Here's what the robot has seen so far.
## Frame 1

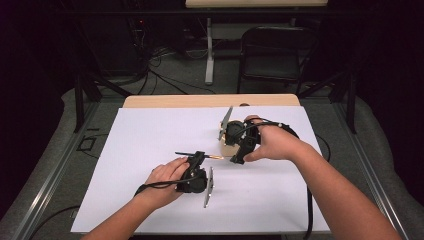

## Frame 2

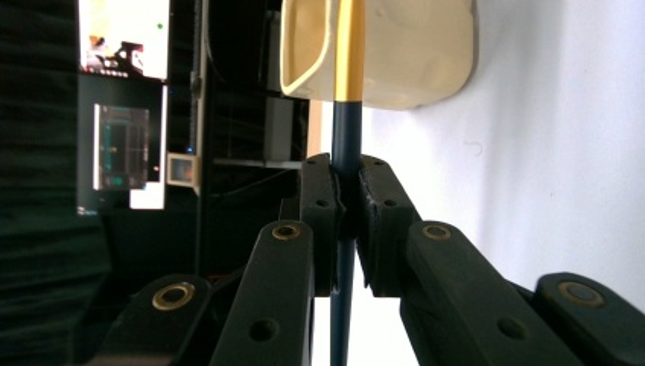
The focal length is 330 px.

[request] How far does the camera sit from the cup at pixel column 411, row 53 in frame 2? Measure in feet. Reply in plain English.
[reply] The camera is 0.6 feet from the cup at pixel column 411, row 53 in frame 2.
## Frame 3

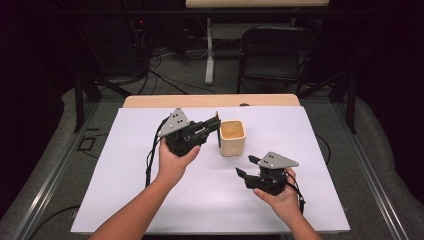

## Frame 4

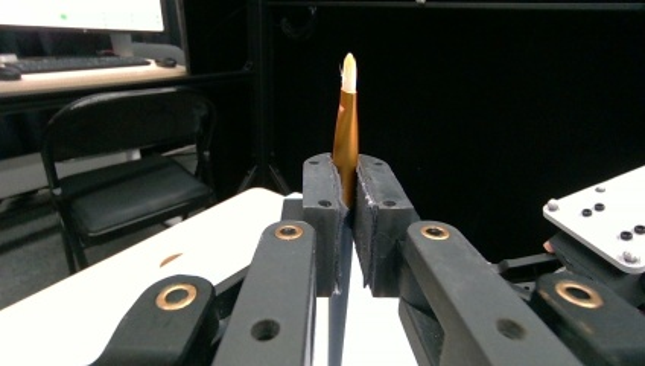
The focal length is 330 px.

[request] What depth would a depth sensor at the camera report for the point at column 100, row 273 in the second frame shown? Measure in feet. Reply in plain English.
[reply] Estimated at 5.7 feet.
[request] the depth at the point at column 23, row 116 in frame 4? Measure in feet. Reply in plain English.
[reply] About 4.7 feet.
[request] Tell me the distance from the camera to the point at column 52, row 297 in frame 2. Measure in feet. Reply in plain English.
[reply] I'd say 5.5 feet.
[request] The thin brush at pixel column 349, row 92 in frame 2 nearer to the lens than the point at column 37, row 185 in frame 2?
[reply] Yes
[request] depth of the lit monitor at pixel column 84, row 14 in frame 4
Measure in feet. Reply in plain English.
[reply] Roughly 4.3 feet.
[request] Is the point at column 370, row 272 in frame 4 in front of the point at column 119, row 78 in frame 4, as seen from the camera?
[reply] Yes
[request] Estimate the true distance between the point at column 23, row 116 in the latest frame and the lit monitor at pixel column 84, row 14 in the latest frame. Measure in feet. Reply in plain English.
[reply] They're about 1.8 feet apart.
